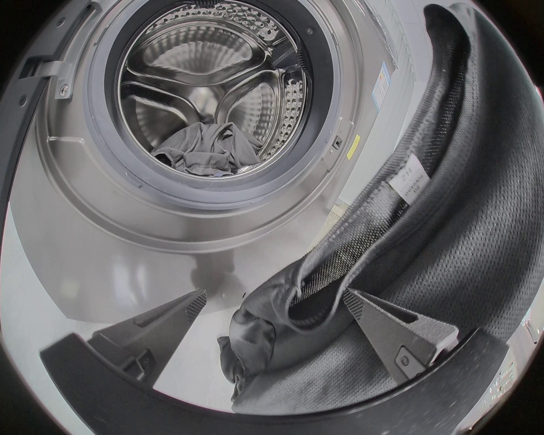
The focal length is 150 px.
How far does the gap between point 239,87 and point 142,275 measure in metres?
0.48

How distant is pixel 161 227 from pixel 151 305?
0.17 m

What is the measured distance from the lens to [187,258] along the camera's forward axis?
0.18 metres

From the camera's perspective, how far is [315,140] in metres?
0.21

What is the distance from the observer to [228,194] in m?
0.18

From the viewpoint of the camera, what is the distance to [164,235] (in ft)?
0.51

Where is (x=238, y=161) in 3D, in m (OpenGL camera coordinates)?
(-0.073, 0.121, -0.305)

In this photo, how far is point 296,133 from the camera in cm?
25.4

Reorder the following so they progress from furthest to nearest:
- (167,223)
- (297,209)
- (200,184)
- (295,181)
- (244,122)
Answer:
1. (244,122)
2. (297,209)
3. (295,181)
4. (200,184)
5. (167,223)

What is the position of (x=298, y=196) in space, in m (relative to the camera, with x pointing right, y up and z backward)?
(0.047, 0.035, -0.256)

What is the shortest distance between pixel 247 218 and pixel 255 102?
0.40m

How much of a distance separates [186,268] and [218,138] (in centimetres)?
23.0

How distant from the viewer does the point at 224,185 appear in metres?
0.22

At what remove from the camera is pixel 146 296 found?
6.82 inches

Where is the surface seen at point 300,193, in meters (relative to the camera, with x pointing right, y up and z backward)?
(0.051, 0.042, -0.254)

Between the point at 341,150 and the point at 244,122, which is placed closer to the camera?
the point at 341,150

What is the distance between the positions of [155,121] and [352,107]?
45.2cm

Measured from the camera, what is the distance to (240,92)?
13.26 inches

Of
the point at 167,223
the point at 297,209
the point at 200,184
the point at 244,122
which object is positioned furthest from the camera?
the point at 244,122

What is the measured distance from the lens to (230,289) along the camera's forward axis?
28.4cm

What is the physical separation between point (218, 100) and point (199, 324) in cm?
56.9

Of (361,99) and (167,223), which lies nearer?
(167,223)

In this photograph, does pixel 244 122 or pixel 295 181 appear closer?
pixel 295 181
